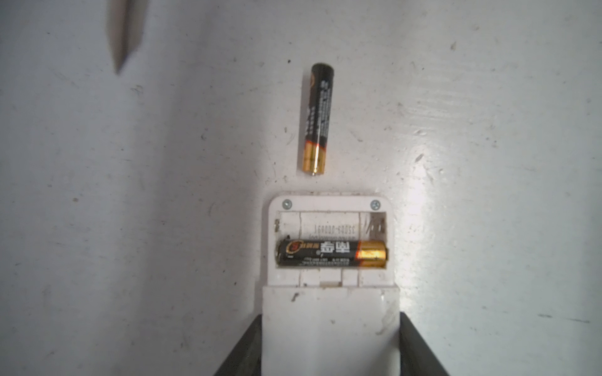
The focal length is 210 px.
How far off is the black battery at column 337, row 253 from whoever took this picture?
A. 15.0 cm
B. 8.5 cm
B
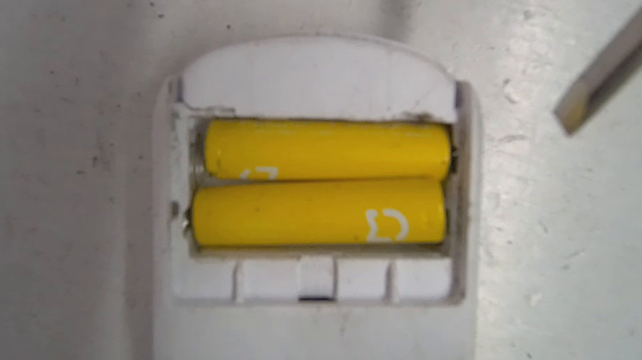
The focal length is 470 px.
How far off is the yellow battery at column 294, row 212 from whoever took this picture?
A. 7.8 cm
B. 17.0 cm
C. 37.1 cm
A
